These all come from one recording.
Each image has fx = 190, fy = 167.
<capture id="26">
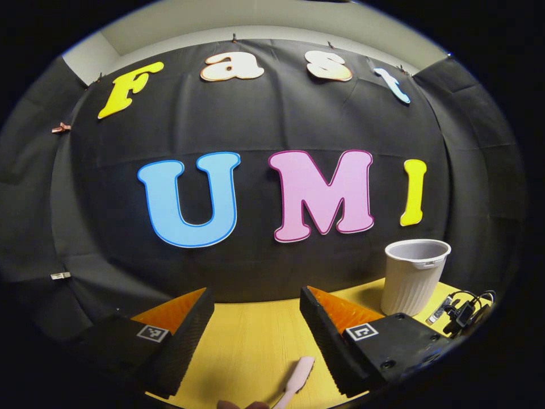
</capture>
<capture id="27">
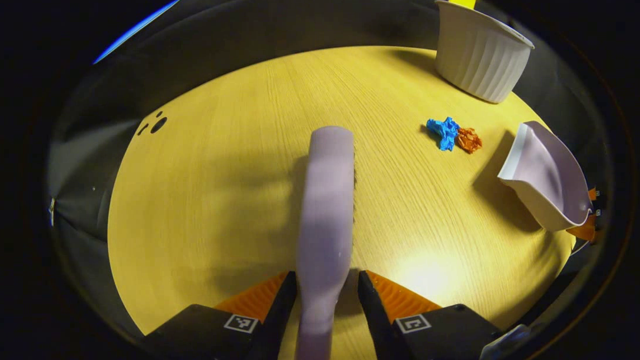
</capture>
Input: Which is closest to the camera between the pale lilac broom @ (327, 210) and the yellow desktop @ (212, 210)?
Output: the pale lilac broom
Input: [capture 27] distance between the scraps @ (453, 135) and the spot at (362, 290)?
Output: around 22.8 cm
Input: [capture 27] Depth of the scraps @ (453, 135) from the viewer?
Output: around 19.3 cm
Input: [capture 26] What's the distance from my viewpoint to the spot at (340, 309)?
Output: around 9.8 cm
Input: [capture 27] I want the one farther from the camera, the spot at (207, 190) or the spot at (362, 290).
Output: the spot at (207, 190)
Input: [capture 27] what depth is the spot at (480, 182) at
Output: around 17.1 cm
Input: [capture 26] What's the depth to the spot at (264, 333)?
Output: around 38.1 cm
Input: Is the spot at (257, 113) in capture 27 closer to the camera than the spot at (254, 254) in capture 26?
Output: yes
